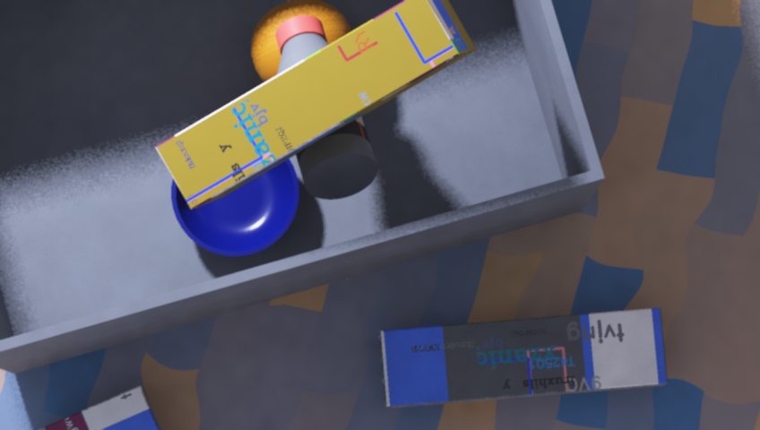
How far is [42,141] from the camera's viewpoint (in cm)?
164.8

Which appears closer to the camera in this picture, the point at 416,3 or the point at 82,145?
the point at 416,3

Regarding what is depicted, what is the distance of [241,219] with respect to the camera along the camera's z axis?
1639mm

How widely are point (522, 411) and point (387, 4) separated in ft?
0.913

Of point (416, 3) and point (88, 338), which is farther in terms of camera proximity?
point (88, 338)

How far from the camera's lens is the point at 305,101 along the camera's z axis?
1.436 m

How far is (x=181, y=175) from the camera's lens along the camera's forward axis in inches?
57.09

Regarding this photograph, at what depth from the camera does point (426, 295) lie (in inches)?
64.59

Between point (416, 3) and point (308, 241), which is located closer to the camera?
point (416, 3)

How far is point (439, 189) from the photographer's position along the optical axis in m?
1.645

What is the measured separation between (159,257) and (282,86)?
24.2 centimetres

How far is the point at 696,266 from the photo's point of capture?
5.389ft

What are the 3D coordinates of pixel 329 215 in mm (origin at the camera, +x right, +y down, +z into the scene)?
(-33, 0, 1643)

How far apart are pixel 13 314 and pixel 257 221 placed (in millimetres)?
168

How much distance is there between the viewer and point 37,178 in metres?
1.646

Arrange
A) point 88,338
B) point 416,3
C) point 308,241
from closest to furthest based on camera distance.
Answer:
point 416,3
point 88,338
point 308,241

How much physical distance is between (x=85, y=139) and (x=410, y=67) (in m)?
0.306

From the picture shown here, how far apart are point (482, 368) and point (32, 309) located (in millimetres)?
293

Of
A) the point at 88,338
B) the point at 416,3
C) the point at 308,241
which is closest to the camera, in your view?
the point at 416,3

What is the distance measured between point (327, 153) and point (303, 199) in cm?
15.1

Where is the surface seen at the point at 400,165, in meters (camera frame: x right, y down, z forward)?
(0.013, -0.032, 1.647)

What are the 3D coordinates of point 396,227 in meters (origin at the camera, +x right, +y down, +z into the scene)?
(0.010, 0.008, 1.474)

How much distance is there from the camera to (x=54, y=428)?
160.5 cm
